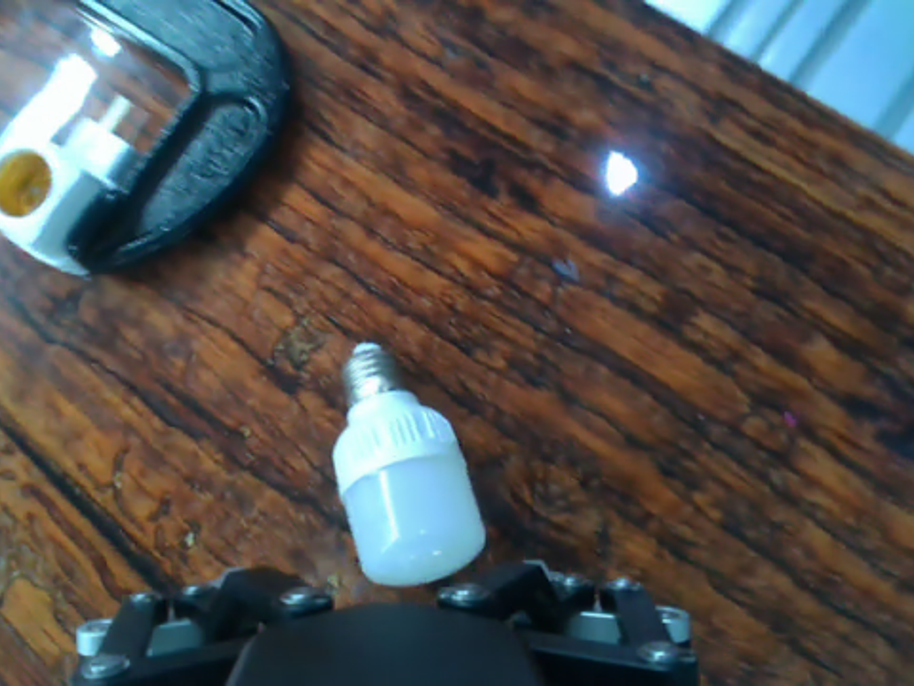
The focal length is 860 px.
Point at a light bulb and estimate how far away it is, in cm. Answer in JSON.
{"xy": [398, 456], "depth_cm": 30.8}
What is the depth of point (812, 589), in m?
0.33
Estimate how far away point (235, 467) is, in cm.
36.7
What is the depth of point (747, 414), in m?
0.34
